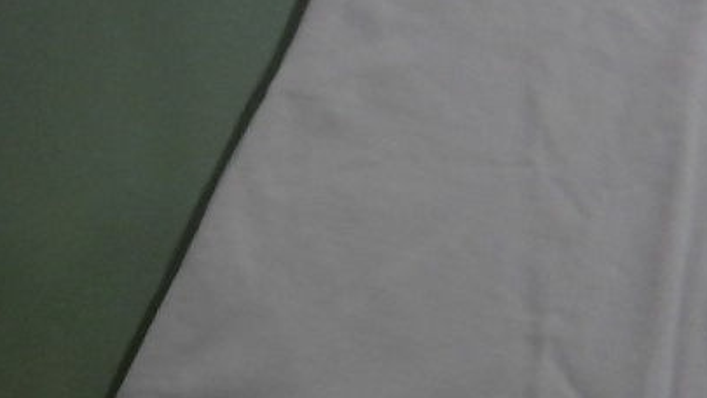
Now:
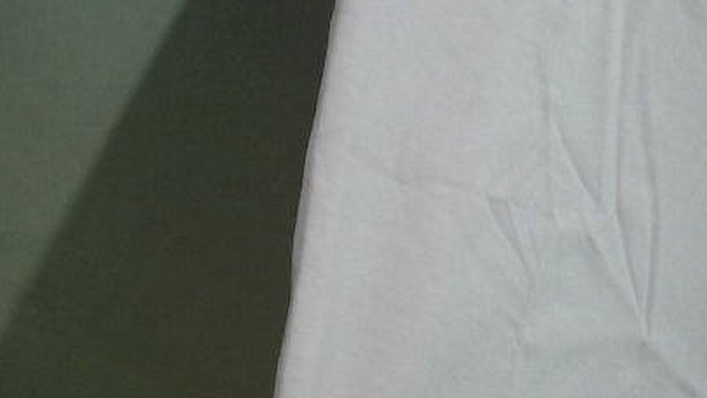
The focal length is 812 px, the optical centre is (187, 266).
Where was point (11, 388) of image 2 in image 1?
out of view
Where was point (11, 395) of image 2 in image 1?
out of view
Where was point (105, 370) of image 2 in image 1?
out of view
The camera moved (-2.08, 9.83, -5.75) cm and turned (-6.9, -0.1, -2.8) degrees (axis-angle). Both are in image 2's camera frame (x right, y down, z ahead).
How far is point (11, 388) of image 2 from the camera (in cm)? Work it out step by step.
Same point in image 1: out of view, so can't triangulate
Depth by eye ≈ 25.5 cm
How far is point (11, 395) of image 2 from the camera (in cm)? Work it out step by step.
Same point in image 1: out of view, so can't triangulate
Depth by eye ≈ 25.5 cm
